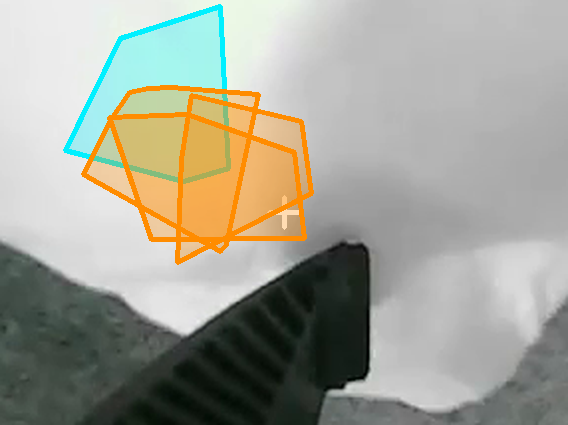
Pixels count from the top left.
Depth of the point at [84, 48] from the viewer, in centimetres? 14.1 centimeters
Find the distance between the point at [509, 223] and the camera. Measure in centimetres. 15.1 centimeters
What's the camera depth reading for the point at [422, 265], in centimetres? 16.0 centimeters
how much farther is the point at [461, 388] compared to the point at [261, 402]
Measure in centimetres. 7.7 centimeters
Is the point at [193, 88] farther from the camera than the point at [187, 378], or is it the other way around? the point at [193, 88]
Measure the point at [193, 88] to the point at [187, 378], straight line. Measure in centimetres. 5.4 centimeters
